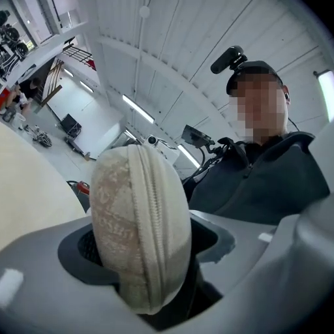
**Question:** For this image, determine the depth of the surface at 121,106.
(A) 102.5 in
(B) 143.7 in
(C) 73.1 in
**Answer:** (B) 143.7 in

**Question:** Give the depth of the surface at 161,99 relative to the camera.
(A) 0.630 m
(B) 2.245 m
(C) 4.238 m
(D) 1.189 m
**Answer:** (B) 2.245 m

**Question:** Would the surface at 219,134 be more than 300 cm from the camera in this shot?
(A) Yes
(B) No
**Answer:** (B) No

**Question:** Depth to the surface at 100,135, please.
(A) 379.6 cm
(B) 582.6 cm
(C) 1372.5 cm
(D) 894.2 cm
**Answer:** (A) 379.6 cm

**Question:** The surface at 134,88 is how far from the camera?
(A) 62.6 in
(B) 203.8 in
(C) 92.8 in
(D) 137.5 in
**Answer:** (C) 92.8 in

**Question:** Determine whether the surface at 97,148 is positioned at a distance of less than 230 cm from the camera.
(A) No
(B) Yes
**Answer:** (A) No

